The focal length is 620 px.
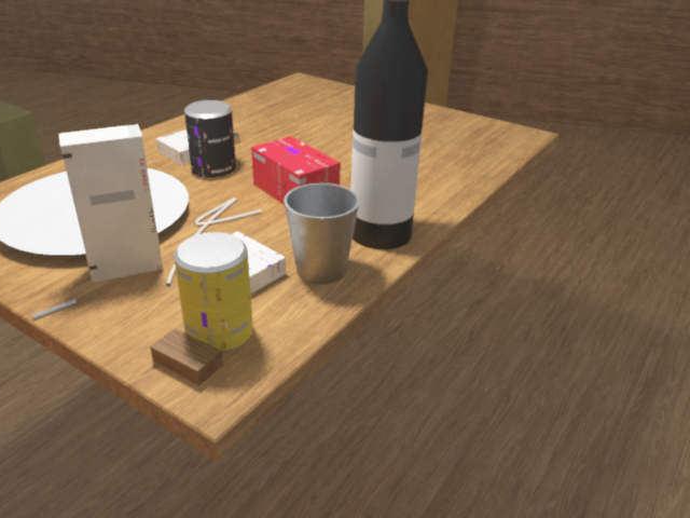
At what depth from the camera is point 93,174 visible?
0.69 m

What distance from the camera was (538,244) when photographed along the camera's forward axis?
2.34 m

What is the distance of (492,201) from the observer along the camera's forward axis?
3.310 ft

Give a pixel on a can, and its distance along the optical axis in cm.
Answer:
(210, 139), 97.2 cm

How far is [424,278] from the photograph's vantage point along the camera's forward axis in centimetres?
213.0

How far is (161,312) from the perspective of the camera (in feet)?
2.36

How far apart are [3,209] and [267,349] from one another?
0.48 metres

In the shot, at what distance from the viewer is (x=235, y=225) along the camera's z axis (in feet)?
2.93

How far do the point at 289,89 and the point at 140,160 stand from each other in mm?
761

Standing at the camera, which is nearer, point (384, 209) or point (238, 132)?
point (384, 209)

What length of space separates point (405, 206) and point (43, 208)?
528 mm

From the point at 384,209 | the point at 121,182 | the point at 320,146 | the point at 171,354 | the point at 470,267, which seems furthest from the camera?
the point at 470,267

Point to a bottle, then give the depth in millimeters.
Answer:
(388, 131), 754 millimeters

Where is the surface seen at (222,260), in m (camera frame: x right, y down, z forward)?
(-0.121, 0.002, 0.614)

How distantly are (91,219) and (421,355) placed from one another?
1241 millimetres

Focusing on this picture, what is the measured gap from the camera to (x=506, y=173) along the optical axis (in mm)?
1062

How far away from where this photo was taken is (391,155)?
77.2 centimetres

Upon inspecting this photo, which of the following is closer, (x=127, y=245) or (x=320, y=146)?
(x=127, y=245)

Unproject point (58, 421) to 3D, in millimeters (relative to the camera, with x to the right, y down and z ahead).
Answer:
(-719, 408, 1558)

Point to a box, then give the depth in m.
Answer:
[112, 201], 0.720 m
